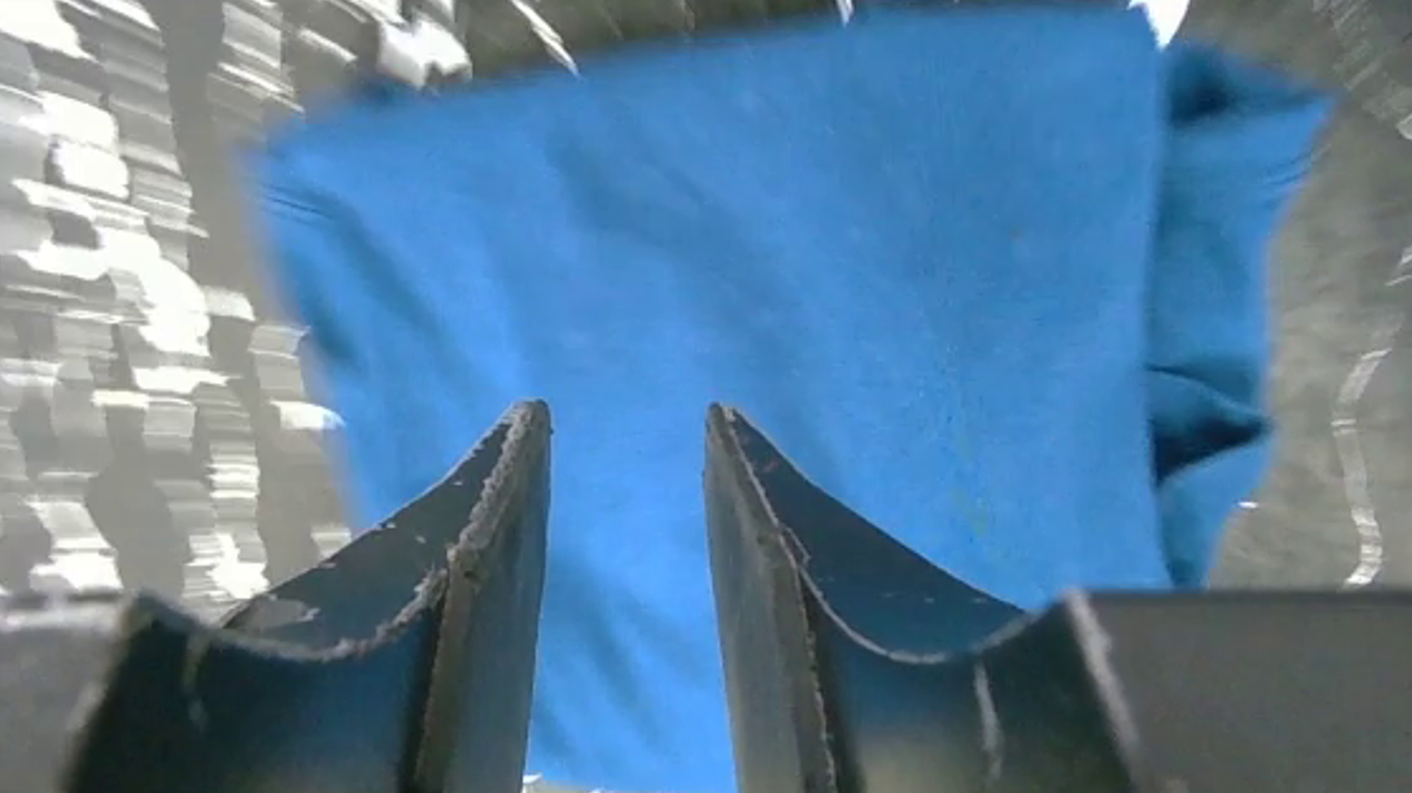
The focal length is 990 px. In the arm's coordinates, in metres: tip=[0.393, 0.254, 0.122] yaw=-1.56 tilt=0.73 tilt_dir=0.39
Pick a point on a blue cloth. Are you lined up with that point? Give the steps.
Blue cloth: pixel (953, 241)
Going straight down, the gripper lands at: (739, 312)
Error right in the picture ≈ 0.045 m
Error up in the picture ≈ 0.019 m
Picture right, in the arm's axes = (cos(yaw), sin(yaw)) = (cos(-1.56), sin(-1.56)) = (0.011, -1.000)
Picture up, in the arm's axes = (-sin(yaw), cos(yaw)) = (1.000, 0.011)
Move = error right × picture right + error up × picture up = 0.045 × (0.011, -1.000) + 0.019 × (1.000, 0.011) = (0.019, -0.045) m
New position = tip + move = (0.393, 0.254) + (0.019, -0.045) = (0.412, 0.209) m
Distance to move = √(0.019² + (-0.045)²) = 0.049 m
Lined up (within 0.02 m)? 0.049 ≥ 0.02, so no
